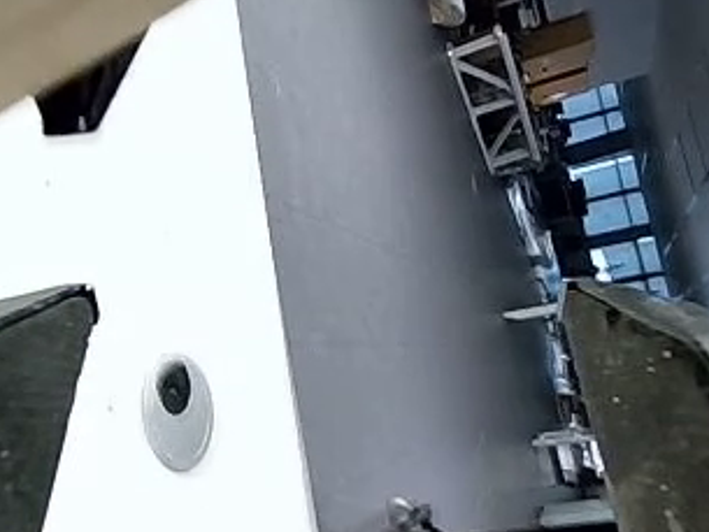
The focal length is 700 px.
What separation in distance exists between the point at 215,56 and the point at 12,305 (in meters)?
0.376

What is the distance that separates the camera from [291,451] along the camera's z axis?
15.96 inches

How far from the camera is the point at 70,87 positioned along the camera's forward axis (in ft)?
0.350

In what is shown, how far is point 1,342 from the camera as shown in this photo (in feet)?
0.240

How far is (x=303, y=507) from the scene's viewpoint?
40.6 centimetres

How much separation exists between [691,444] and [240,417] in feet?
1.037

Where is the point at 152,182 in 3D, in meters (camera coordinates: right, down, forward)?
(-0.100, -0.042, 0.343)

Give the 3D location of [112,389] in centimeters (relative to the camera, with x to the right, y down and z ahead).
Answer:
(-10.0, 5.1, 28.5)

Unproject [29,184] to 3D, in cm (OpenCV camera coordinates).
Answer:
(-12.7, -3.2, 26.7)

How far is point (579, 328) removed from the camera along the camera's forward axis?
0.319ft

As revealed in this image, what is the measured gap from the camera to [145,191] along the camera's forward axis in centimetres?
33.5

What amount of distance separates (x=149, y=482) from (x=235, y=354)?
9.8cm

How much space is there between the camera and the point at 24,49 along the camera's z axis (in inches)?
3.69

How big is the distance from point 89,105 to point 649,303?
0.086 m

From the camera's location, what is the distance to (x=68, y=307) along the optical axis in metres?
0.088

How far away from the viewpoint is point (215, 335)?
0.363 m
